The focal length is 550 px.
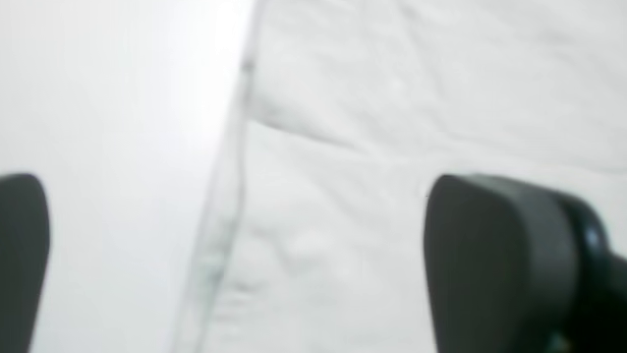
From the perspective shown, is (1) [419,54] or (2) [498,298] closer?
(2) [498,298]

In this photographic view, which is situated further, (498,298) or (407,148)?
(407,148)

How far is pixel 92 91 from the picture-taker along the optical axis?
0.240 m

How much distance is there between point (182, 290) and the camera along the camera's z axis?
0.226 metres

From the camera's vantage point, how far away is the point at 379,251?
24.4 cm

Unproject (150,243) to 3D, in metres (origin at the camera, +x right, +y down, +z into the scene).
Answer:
(-0.070, 0.028, 0.228)

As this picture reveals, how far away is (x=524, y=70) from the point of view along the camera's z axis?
0.898 feet

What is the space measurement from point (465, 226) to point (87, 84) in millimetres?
201

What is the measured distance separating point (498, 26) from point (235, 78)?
0.124 meters

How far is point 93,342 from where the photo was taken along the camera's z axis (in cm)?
21.5

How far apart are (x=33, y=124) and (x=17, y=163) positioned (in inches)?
0.72

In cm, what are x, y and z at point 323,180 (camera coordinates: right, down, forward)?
(0.3, 0.2, 24.7)

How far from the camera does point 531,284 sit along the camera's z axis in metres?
0.072

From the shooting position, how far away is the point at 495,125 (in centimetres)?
26.5

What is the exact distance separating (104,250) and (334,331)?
0.340 ft

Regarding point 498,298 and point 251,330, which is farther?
point 251,330

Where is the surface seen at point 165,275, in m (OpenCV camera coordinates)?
(-0.063, 0.042, 0.226)

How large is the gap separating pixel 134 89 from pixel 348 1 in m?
0.106

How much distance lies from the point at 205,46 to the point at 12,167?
3.94 inches

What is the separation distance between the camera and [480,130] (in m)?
0.264

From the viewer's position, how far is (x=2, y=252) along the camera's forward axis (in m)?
0.080
